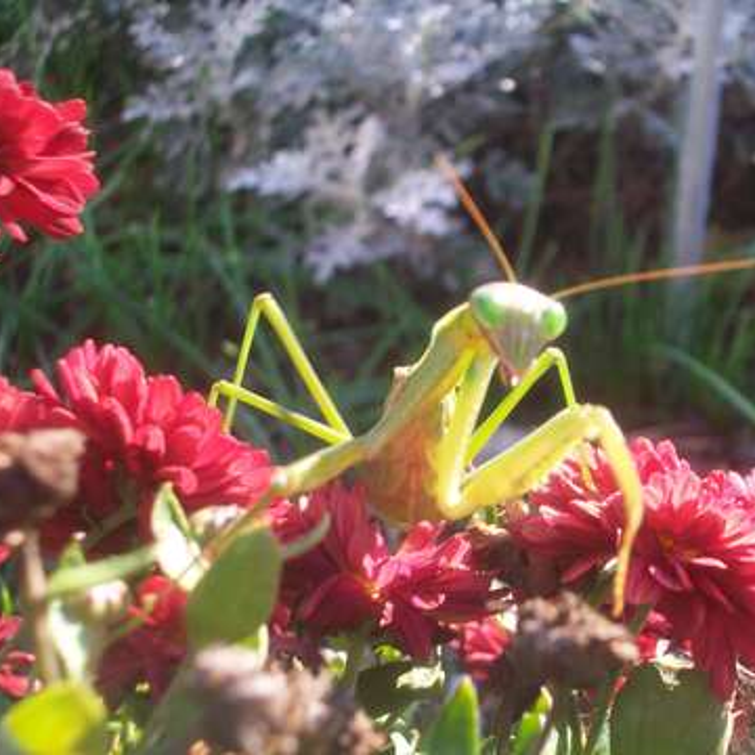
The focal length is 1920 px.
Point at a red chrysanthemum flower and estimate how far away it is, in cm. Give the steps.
Pixel: (147, 437)
Endpoints: (34, 372), (254, 500)
Size in the image = √((254 - 34)² + (500 - 372)²) = 255 px
Physical size ≈ 3.2 cm
Depth = focal length × physical size / size in the image = 1920 × 3.2 / 255 = 24.1 cm
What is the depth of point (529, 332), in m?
0.285
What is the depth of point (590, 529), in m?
0.254
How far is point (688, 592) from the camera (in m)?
0.249
